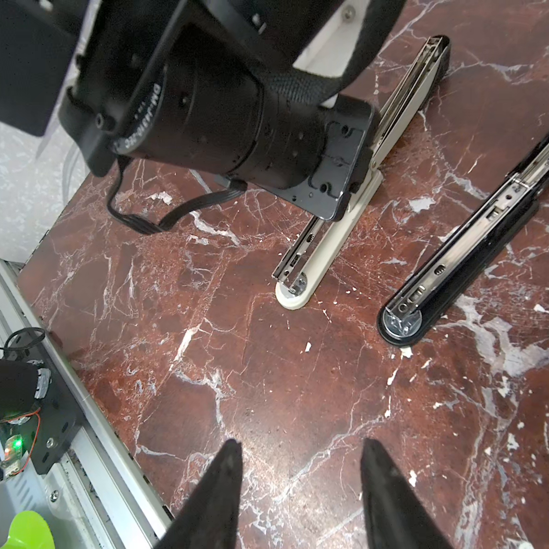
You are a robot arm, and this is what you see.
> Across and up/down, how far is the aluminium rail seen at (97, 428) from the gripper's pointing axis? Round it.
8in left and 8in down
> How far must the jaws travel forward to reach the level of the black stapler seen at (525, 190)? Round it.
7in
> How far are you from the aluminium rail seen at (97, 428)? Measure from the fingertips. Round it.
13in
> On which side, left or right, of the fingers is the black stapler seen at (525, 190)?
right
